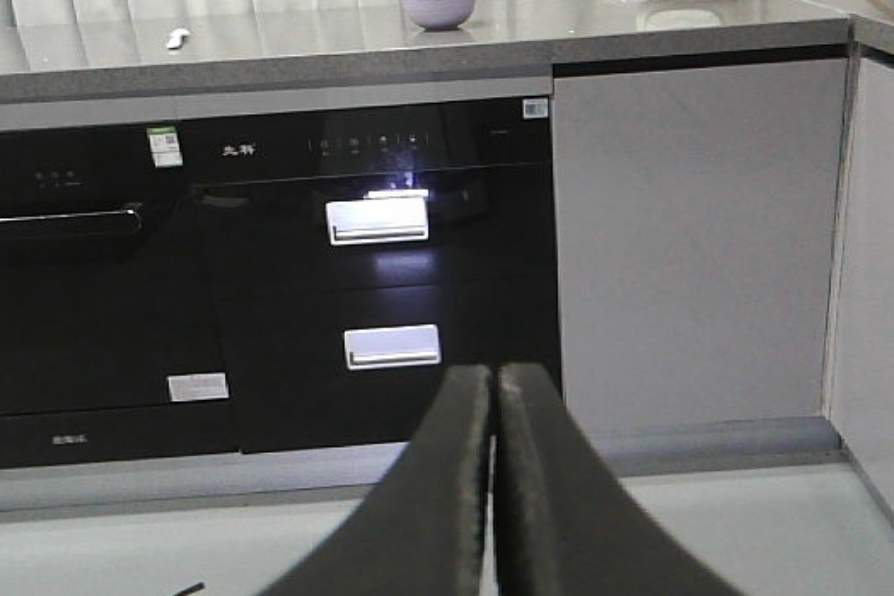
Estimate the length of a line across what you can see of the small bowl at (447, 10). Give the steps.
Physical size ≈ 11.3 cm
Edge pixels: (405, 10), (473, 10)
Size in pixels = 473 − 405 = 68 px
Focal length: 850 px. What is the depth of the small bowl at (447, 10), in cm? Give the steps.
Depth = focal length × physical size / size in pixels = 850 × 11.3 / 68 = 141.2 cm
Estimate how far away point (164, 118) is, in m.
1.320
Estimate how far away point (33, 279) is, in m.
1.404
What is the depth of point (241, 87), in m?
1.301
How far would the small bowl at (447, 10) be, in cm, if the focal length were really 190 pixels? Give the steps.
Depth = focal length × physical size / size in pixels = 190 × 11.3 / 68 = 31.6 cm
